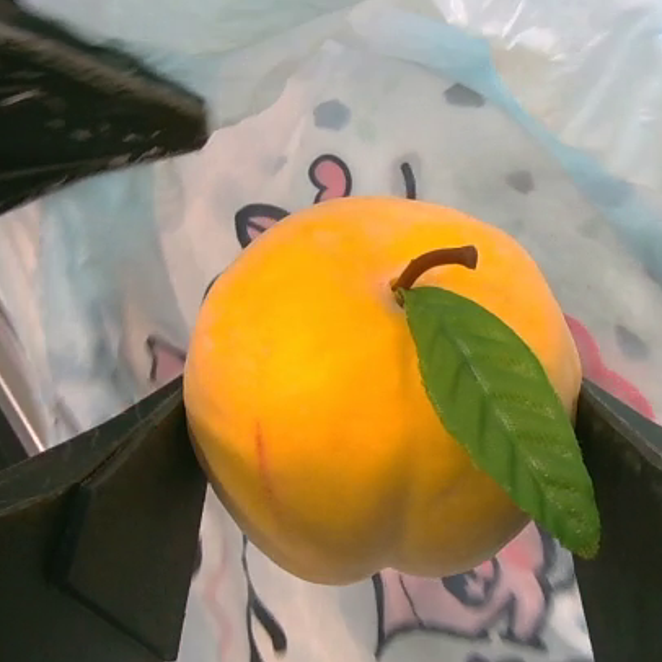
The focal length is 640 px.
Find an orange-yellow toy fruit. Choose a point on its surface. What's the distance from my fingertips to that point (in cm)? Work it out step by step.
Where the fingertips would meet: at (385, 387), depth ~ 14.9 cm
Orange-yellow toy fruit: at (325, 450), depth ~ 9.2 cm
Ahead = object depth - fingertip depth = 9.2 - 14.9 = -5.7 cm
Right of the fingertips ~ -0.8 cm
Down from the fingertips ~ 0.2 cm
Straight-line distance = sqrt(ahead**2 + right**2 + down**2) = sqrt((-5.7)**2 + (-0.8)**2 + 0.2**2) = 5.8 cm
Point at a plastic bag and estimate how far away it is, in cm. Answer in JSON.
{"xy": [651, 88], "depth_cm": 21.1}
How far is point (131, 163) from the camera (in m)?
0.15
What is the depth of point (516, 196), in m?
0.23
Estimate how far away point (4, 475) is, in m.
0.09
